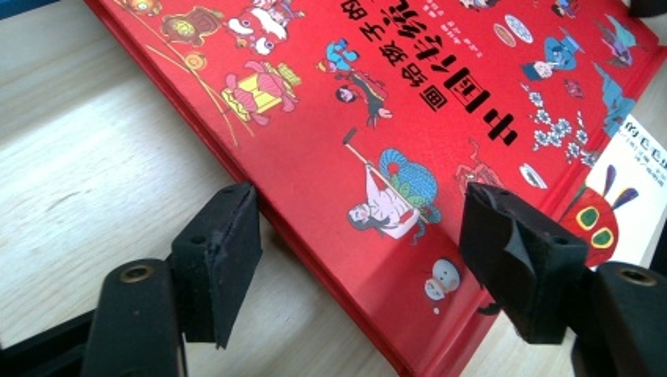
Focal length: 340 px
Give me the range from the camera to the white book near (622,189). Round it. The camera is 16 cm from the white book near (622,189).
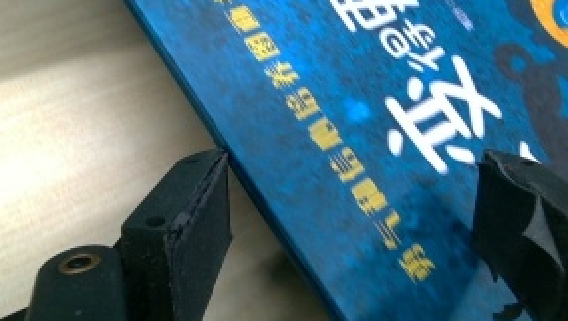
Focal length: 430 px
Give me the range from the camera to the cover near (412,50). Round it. The camera is 13 cm from the cover near (412,50).
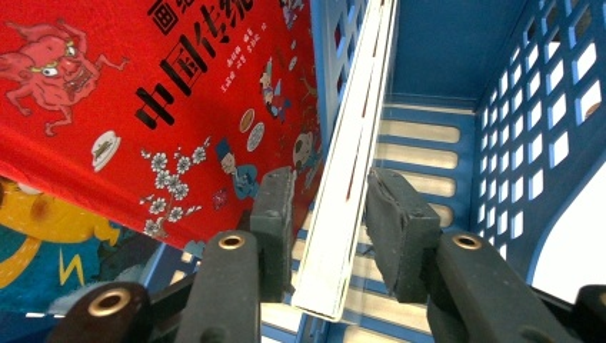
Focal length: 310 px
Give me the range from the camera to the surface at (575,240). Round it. The camera is 20 cm from the surface at (575,240).
